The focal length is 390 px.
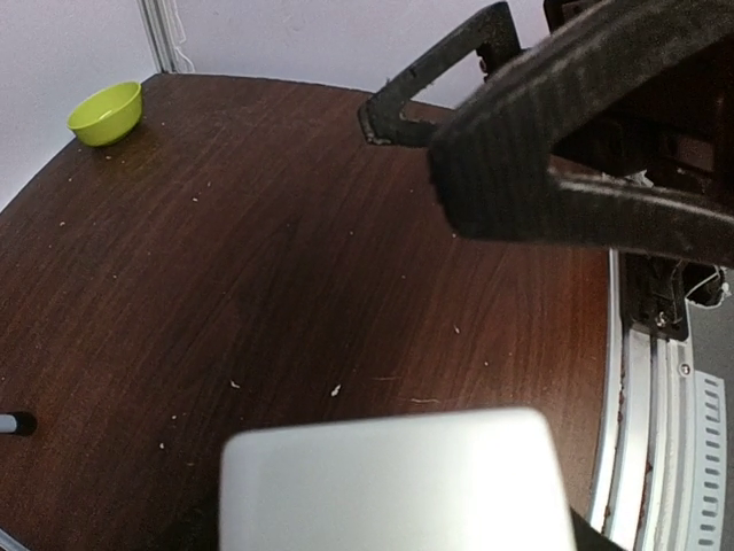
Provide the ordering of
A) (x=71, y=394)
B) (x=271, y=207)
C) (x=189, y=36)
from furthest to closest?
(x=189, y=36), (x=271, y=207), (x=71, y=394)

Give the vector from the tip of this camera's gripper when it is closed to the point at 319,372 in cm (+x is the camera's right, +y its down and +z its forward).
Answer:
(-3.9, 0.3, 15.6)

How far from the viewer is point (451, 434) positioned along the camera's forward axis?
0.210ft

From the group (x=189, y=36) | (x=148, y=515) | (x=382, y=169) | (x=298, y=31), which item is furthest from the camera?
(x=189, y=36)

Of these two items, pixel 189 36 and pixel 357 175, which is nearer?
pixel 357 175

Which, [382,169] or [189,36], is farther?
[189,36]

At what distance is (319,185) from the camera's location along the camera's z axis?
349 mm

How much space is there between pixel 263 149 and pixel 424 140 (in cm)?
29.4

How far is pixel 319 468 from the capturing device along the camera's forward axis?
2.41 inches

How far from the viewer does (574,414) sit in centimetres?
23.2

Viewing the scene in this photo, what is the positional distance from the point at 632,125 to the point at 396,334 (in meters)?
0.20

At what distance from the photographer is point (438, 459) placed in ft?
0.20

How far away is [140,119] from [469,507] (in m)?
0.58

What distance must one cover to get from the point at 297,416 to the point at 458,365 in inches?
4.36

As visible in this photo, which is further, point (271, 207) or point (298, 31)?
point (298, 31)

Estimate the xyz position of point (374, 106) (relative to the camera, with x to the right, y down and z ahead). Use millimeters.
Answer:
(-1, -66, 130)

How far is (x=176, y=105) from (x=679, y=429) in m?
0.67

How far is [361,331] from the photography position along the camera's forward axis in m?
0.27

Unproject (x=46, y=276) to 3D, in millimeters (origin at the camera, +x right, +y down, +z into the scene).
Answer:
(-328, -11, 287)

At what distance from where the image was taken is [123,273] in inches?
11.40

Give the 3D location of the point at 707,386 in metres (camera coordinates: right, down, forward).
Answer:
(0.275, 0.082, 0.234)

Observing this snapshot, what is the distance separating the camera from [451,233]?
0.32 m

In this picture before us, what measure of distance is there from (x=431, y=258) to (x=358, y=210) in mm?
79

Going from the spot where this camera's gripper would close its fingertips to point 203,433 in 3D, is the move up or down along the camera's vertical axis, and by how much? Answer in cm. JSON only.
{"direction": "down", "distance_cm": 4.1}

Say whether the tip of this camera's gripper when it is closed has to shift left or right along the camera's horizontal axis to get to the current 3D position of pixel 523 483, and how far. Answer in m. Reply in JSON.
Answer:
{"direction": "right", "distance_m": 0.024}

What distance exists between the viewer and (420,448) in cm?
6.3

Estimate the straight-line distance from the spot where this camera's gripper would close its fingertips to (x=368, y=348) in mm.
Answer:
167
